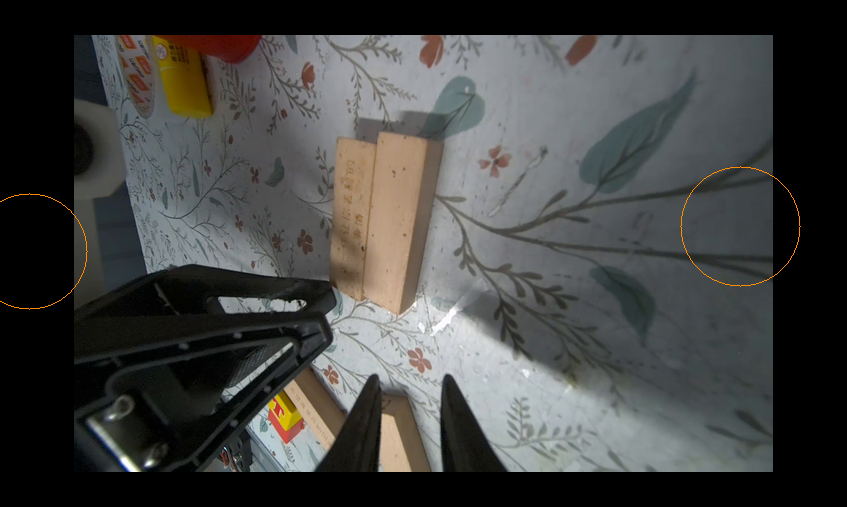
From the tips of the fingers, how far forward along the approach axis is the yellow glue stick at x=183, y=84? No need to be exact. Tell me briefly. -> 6 in more.
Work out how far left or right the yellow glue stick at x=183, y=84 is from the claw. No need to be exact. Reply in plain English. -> 7 in left to line up with the yellow glue stick at x=183, y=84.
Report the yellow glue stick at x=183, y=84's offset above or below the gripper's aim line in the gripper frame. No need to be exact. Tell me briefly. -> Approximately 4 in up.
